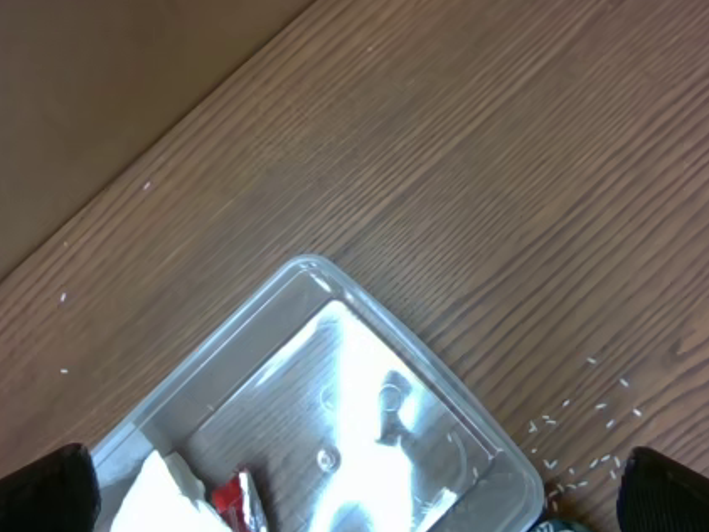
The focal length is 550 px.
Between the point at (110,345) and the point at (605,290), how far is it? Answer in a sentence. The actual distance between the point at (605,290) and the point at (110,345) is close to 362 mm.
depth from camera for the point at (527,54)
Answer in a sentence. The camera sees the point at (527,54) at a depth of 408 mm.
Tell me how far it is between the point at (305,212) and the point at (527,54). Answer in a sentence. Measured point to point, the point at (305,212) and the point at (527,54) are 204 mm apart.
